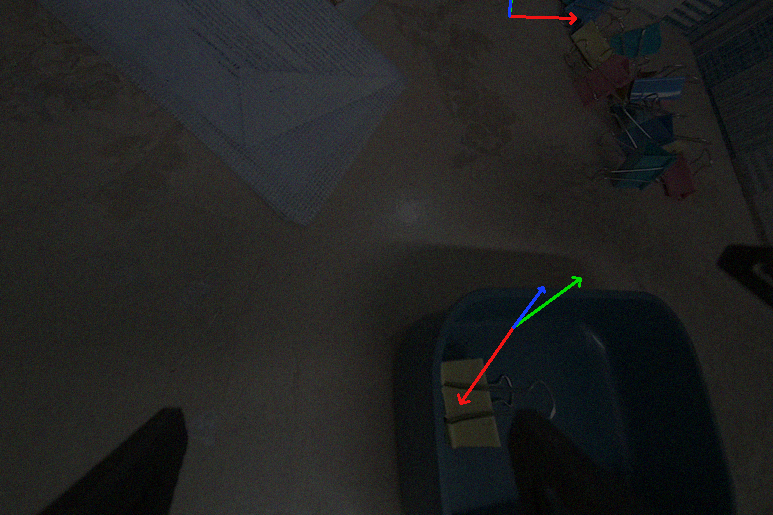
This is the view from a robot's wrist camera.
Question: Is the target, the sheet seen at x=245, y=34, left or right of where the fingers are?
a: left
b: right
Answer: a

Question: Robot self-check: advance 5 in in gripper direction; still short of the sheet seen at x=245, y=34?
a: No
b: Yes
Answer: b

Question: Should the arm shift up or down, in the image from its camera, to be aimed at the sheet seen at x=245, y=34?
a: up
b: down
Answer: a

